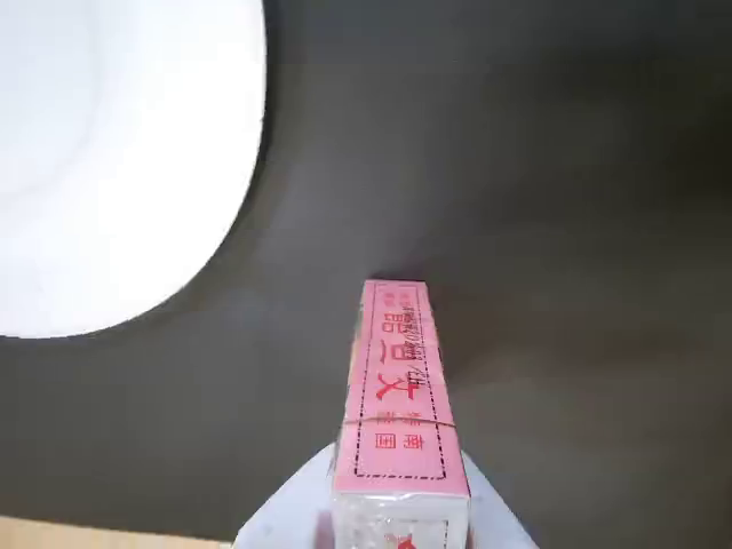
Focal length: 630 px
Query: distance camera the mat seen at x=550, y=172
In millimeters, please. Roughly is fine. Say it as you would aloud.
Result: one hundred sixty-five millimetres
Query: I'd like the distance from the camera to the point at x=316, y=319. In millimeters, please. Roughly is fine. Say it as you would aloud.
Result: one hundred ninety-one millimetres
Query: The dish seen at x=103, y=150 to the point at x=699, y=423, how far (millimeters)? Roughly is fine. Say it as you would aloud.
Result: two hundred twenty-three millimetres
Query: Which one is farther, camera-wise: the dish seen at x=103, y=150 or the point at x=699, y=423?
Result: the point at x=699, y=423
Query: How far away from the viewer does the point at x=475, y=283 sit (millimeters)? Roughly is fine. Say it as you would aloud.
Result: one hundred eighty-two millimetres
